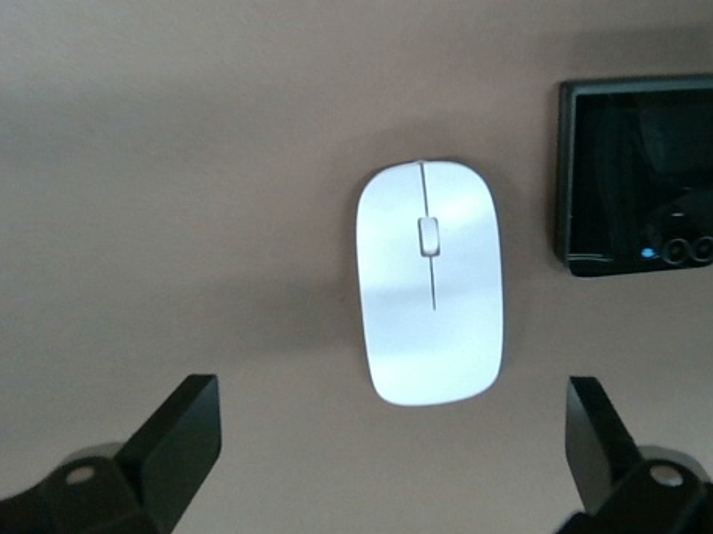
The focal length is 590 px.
Q: Can I get the width of the white mouse seen at <430, 277>? Use a full sentence.
A: The physical width of the white mouse seen at <430, 277> comes out to 57 millimeters.
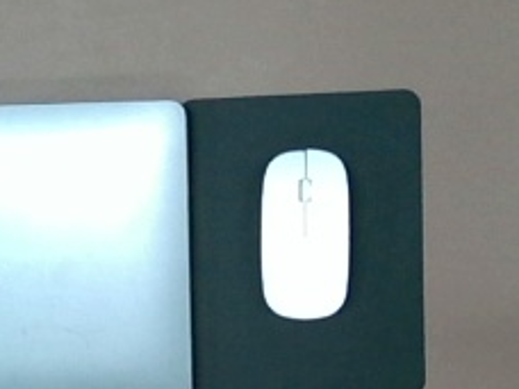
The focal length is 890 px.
Q: Can I get the width of the mouse seen at <303, 189>? Use a full sentence.
A: The physical width of the mouse seen at <303, 189> comes out to 58 millimeters.
